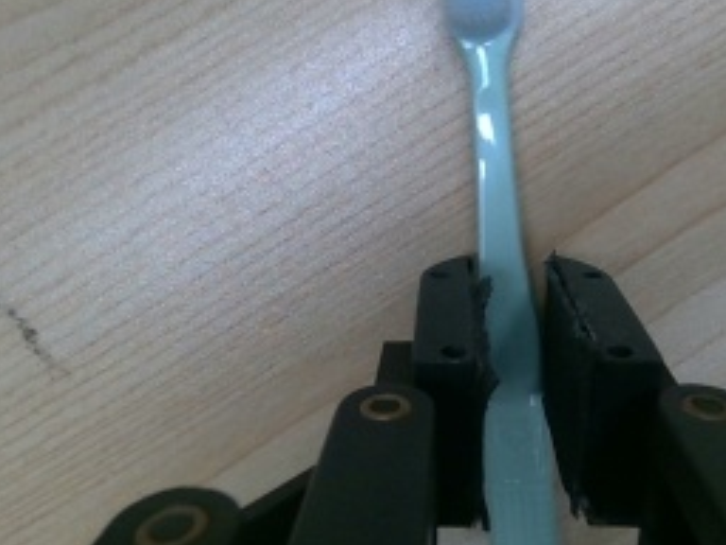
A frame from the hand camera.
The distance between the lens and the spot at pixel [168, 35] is 4.3 in.
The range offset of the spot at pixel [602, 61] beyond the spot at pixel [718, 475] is 1.7 in.
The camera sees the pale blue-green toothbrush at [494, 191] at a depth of 4.0 in.
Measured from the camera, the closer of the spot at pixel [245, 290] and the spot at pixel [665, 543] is the spot at pixel [665, 543].
